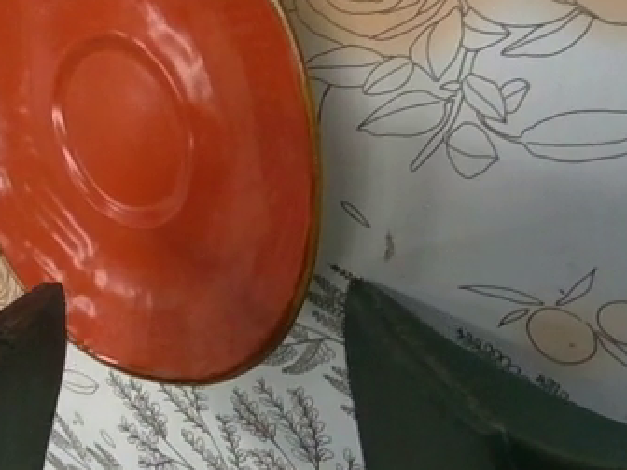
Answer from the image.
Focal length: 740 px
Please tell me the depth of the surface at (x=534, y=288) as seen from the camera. Maybe 0.13 metres.
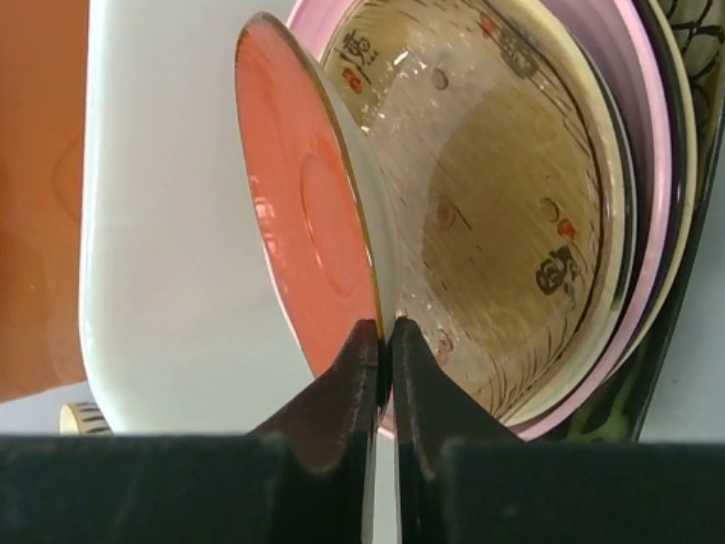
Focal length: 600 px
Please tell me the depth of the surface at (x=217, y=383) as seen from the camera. Maybe 0.34 metres.
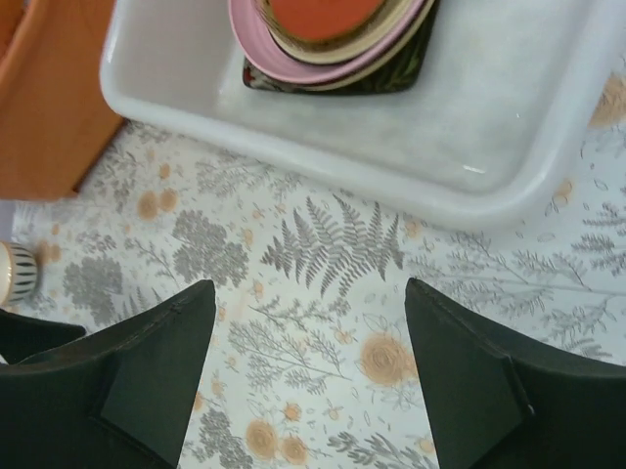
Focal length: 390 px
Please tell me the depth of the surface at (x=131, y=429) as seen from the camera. Maybe 0.08 metres.
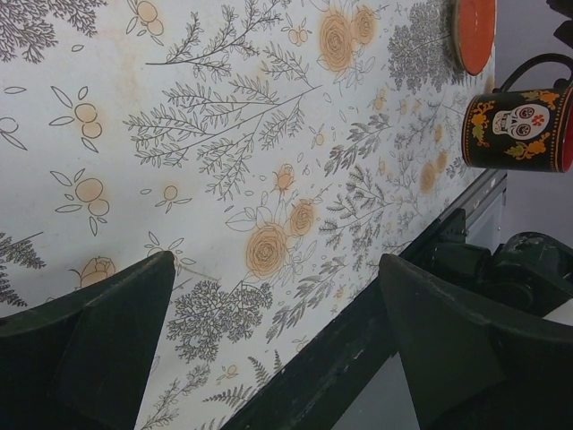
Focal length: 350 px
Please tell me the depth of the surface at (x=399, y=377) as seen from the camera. Maybe 0.47 metres.
